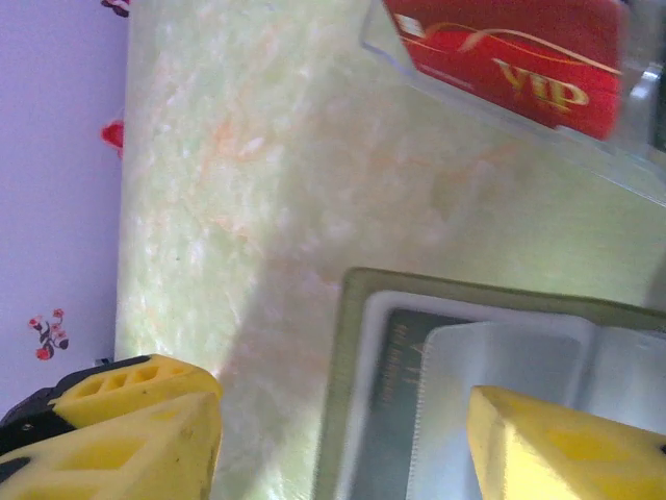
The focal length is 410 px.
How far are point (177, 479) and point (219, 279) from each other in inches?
9.47

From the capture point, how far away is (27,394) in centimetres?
53.2

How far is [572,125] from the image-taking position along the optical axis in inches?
4.77

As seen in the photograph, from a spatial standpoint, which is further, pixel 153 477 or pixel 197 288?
pixel 197 288

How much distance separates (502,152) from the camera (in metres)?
0.146

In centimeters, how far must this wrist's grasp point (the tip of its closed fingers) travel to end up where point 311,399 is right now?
14.1

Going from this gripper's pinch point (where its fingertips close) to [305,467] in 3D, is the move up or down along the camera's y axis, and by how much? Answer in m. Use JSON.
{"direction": "down", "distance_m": 0.086}

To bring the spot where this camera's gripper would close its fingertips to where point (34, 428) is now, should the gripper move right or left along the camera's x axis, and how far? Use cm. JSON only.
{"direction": "left", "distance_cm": 12.1}

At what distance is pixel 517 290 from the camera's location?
142 millimetres

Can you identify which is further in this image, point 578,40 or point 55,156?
point 55,156

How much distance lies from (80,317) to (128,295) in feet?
0.499

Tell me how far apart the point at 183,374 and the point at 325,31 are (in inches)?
7.32

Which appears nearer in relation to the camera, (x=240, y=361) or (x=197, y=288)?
(x=240, y=361)

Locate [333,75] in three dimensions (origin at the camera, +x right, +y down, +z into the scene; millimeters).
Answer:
(-1, -92, 212)

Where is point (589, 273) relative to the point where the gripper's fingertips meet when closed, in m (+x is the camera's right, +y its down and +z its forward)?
(0.078, -0.029, 0.033)

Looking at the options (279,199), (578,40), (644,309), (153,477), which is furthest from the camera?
(279,199)

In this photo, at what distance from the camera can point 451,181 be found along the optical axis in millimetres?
161

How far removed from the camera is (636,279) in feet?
0.383

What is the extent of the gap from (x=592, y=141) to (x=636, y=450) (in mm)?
96

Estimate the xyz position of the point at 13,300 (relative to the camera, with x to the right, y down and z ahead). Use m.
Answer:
(-0.410, 0.063, 0.508)

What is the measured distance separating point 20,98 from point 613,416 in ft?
2.097

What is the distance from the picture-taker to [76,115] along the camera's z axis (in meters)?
0.527

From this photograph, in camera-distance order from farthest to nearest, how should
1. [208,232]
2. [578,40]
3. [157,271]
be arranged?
[157,271] > [208,232] > [578,40]

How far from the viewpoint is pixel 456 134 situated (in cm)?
16.0

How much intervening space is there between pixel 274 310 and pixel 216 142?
143 mm

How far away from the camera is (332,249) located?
0.212 meters

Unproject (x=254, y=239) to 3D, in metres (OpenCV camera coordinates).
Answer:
(-0.054, -0.008, 0.268)
